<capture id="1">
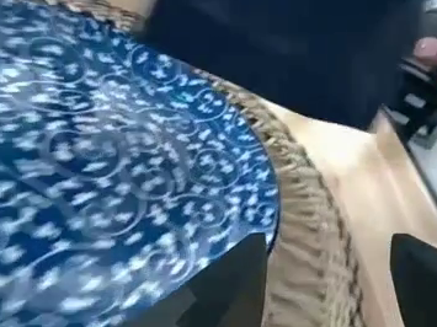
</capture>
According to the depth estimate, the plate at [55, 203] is 18.4 cm from the camera.
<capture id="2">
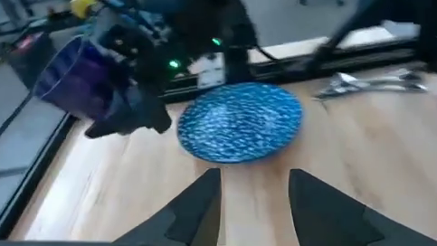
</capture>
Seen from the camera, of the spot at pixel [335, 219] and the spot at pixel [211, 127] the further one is the spot at pixel [211, 127].
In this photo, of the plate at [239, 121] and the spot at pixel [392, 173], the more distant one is the plate at [239, 121].
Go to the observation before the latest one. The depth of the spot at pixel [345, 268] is 25.9 cm.
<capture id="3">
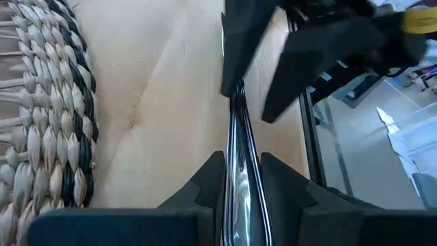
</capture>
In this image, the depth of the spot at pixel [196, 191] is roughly 6.6 cm.
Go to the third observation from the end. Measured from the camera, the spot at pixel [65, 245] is 17.2 cm away.
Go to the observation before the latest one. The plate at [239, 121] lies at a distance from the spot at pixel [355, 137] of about 18.8 cm.
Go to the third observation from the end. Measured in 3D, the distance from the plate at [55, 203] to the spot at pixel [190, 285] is 12.8 cm.
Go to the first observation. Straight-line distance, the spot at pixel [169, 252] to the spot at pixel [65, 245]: 4.3 cm.
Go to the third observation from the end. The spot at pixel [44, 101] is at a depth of 22.4 cm.
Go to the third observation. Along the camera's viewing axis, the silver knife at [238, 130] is 11.3 cm out.
